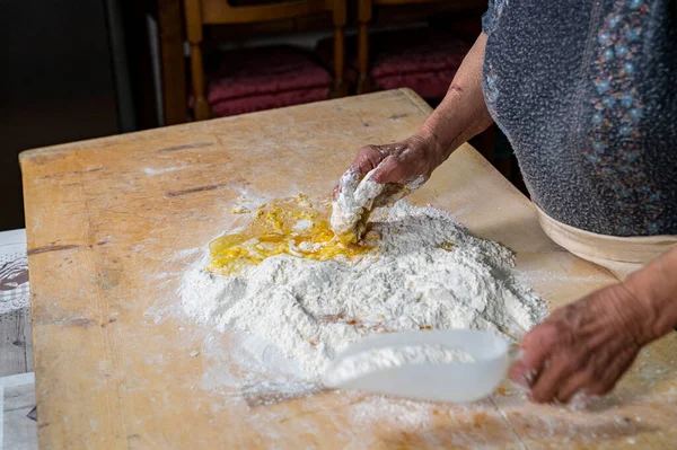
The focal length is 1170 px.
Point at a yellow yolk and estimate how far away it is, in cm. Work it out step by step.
Pixel: (282, 237)
Endpoints: (209, 248), (370, 236)
Size in pixels = sqrt((370 - 209)**2 + (248 - 236)**2) = 161 px
Physical size ~ 19.5 cm
Distance = focal length * physical size / size in pixels = 1170 * 19.5 / 161 = 141.7 cm
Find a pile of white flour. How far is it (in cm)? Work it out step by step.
Pixel: (370, 290)
Endpoints: (187, 310), (526, 287)
Size in pixels = sqrt((526 - 187)**2 + (310 - 287)**2) = 340 px
Physical size ~ 37.1 cm
Distance = focal length * physical size / size in pixels = 1170 * 37.1 / 340 = 127.7 cm
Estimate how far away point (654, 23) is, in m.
1.132
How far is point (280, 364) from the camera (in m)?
1.197
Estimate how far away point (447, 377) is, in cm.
109.7
